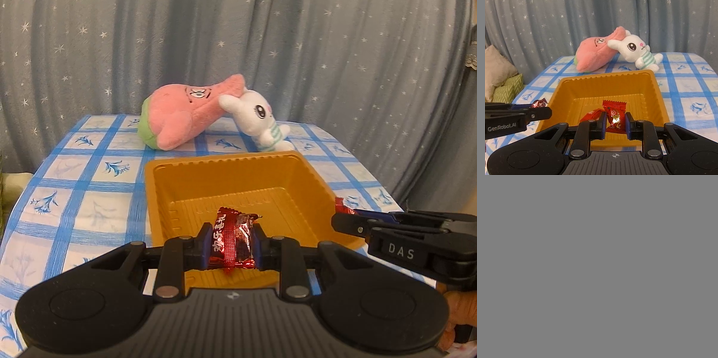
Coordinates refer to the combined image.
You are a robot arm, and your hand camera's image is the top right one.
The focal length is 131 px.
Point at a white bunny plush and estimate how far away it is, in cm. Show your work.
Position in the image: (636, 50)
Edges: (621, 40), (658, 69)
Apparent span = √((658 - 621)² + (69 - 40)²) = 47 px
Physical span ≈ 15.7 cm
Depth = focal length · physical span / apparent span = 131 · 15.7 / 47 = 43.8 cm
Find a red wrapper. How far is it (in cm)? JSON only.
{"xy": [592, 114], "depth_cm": 30.0}
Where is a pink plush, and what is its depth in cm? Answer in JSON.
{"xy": [595, 53], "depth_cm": 46.1}
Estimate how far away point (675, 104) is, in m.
0.332
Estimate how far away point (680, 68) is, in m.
0.476
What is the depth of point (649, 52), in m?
0.441
